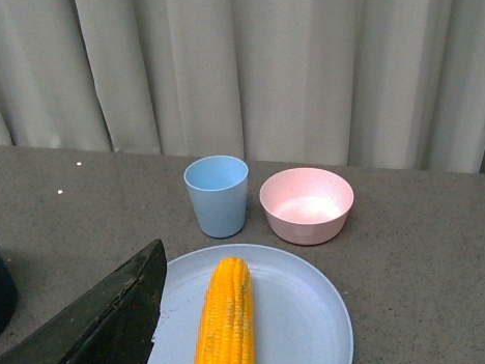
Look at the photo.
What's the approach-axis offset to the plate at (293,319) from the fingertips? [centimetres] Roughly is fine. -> around 19 centimetres
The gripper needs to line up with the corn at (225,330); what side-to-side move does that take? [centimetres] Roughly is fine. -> left 6 centimetres
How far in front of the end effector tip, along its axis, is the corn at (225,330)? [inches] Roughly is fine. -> around 6 inches
